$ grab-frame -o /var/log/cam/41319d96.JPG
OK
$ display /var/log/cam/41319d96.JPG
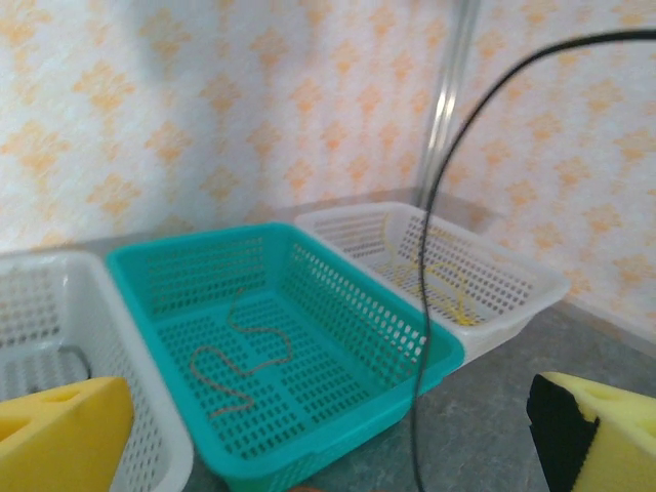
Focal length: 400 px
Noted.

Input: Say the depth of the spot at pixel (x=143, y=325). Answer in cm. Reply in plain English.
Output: As far as I can tell, the spot at pixel (x=143, y=325) is 36.2 centimetres from the camera.
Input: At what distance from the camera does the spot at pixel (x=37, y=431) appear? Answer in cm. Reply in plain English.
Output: The camera sees the spot at pixel (x=37, y=431) at a depth of 6.8 centimetres.
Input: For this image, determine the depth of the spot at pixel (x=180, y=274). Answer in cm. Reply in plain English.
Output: Looking through the camera, the spot at pixel (x=180, y=274) is about 53.2 centimetres away.
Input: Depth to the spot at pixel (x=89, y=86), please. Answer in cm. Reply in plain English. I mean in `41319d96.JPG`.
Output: The depth at the spot at pixel (x=89, y=86) is 43.0 centimetres.
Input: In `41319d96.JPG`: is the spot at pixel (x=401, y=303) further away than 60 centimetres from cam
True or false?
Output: False
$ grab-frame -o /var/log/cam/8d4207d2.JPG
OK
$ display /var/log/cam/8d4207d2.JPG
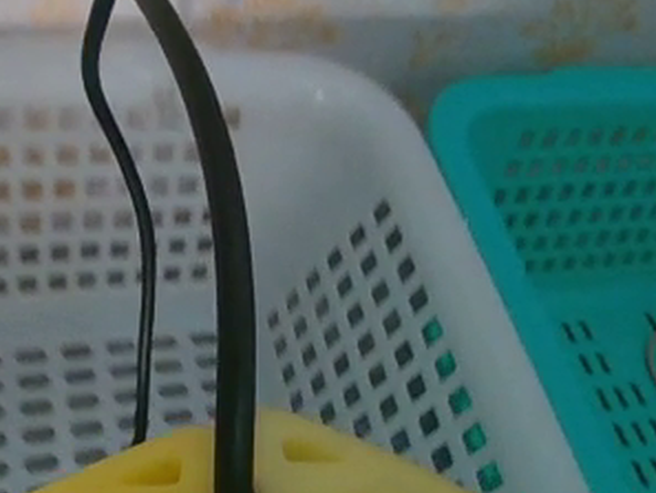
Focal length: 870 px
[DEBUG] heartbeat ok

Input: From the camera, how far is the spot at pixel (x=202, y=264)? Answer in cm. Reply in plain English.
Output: The z-distance from the camera to the spot at pixel (x=202, y=264) is 32.0 centimetres.
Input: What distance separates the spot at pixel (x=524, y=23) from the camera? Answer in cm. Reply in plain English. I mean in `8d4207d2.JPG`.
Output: The range from the camera to the spot at pixel (x=524, y=23) is 34.1 centimetres.
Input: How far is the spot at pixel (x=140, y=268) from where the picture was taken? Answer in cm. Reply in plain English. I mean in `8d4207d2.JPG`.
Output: From where the picture was taken, the spot at pixel (x=140, y=268) is about 31.0 centimetres away.
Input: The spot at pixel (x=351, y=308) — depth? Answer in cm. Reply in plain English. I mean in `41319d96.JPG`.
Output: Looking through the camera, the spot at pixel (x=351, y=308) is about 50.3 centimetres away.
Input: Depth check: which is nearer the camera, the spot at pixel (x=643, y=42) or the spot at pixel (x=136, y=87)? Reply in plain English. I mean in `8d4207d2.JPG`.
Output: Between the spot at pixel (x=643, y=42) and the spot at pixel (x=136, y=87), the one closer to the camera is the spot at pixel (x=136, y=87).
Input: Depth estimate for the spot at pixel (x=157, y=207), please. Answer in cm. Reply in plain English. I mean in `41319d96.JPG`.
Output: Measured from the camera, the spot at pixel (x=157, y=207) is 53.3 centimetres away.
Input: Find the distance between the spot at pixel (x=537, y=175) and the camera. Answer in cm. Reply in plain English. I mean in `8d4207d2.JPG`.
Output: Relative to the camera, the spot at pixel (x=537, y=175) sits at a depth of 33.6 centimetres.
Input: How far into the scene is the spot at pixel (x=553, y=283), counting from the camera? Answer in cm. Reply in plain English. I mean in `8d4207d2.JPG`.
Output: Relative to the camera, the spot at pixel (x=553, y=283) sits at a depth of 39.1 centimetres.
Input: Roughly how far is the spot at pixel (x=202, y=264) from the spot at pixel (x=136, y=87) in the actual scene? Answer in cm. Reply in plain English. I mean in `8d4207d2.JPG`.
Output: Taking depth into account, the spot at pixel (x=202, y=264) and the spot at pixel (x=136, y=87) are 8.6 centimetres apart.
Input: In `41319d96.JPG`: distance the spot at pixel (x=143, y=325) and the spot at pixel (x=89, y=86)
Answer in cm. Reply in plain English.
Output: The spot at pixel (x=89, y=86) lies at a distance from the spot at pixel (x=143, y=325) of about 26.8 centimetres.
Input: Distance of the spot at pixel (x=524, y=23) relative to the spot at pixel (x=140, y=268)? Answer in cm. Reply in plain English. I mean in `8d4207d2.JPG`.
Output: Between the spot at pixel (x=140, y=268) and the spot at pixel (x=524, y=23), the distance is 17.5 centimetres.
